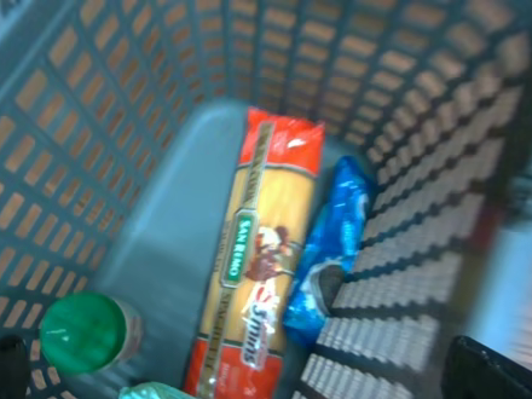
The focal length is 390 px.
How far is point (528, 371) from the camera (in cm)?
7.3
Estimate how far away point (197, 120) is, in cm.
45.9
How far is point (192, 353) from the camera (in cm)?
37.8
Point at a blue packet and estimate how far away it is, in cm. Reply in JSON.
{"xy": [337, 230], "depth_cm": 38.1}
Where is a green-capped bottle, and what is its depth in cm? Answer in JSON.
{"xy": [84, 333], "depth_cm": 31.9}
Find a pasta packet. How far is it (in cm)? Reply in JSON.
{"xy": [253, 266], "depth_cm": 37.7}
